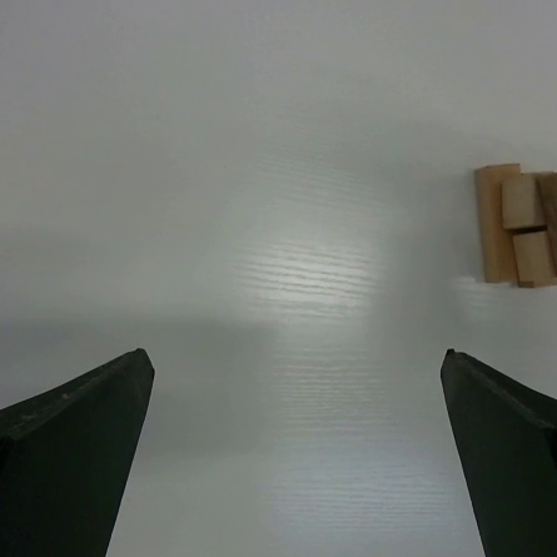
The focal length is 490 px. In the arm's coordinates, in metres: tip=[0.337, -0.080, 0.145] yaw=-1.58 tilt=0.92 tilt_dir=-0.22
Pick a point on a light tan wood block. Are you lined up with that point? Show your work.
Light tan wood block: at (496, 240)
Spot straight below the gripper: (240, 339)
Offset right in the picture ≈ 0.159 m
Offset up in the picture ≈ 0.059 m
Picture right, in the arm's axes = (cos(yaw), sin(yaw)) = (cos(-1.58), sin(-1.58)) = (-0.009, -1.000)
Picture up, in the arm's axes = (-sin(yaw), cos(yaw)) = (1.000, -0.009)
Move = offset right * picture right + offset up * picture up = 0.159 * (-0.009, -1.000) + 0.059 * (1.000, -0.009) = (0.058, -0.160) m
Target = tip + move = (0.337, -0.080) + (0.058, -0.160) = (0.395, -0.240) m
Length of the move = sqrt(0.058^2 + (-0.160)^2) = 0.170 m
Lined up (within 0.02 m)? 0.170 >= 0.02, so no
